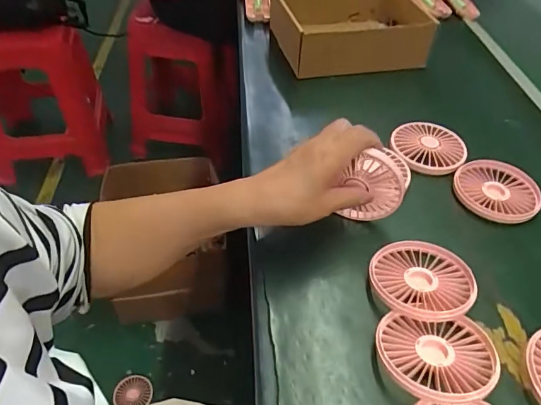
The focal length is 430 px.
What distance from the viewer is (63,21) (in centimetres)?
109.6

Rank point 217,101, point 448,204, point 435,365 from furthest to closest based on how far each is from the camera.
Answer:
point 217,101 → point 448,204 → point 435,365

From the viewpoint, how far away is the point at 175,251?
1.313 ft

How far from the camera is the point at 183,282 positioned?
0.985m

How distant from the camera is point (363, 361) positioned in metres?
0.339

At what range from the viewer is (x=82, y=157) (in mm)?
1302

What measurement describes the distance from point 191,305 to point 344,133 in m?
0.816

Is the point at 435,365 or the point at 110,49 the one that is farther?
the point at 110,49

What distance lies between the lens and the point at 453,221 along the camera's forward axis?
17.97 inches

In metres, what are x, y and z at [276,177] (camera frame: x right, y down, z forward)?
(0.005, -0.021, 0.357)

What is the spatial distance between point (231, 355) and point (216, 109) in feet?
2.401

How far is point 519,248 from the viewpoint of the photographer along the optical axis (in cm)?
43.5

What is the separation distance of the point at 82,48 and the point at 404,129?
987 mm

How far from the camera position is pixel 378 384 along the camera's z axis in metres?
0.327

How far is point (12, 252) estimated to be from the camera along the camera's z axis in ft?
0.795

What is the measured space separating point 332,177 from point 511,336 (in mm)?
201

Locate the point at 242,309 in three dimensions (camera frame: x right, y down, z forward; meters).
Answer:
(-0.068, 0.261, 1.056)

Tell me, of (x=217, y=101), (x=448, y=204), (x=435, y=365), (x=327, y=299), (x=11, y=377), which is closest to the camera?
(x=11, y=377)

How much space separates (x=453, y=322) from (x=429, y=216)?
135 mm

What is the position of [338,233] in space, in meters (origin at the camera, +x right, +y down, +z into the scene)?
(0.069, 0.031, 0.440)

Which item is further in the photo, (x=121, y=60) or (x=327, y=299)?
(x=121, y=60)

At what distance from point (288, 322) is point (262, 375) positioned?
4.7 centimetres
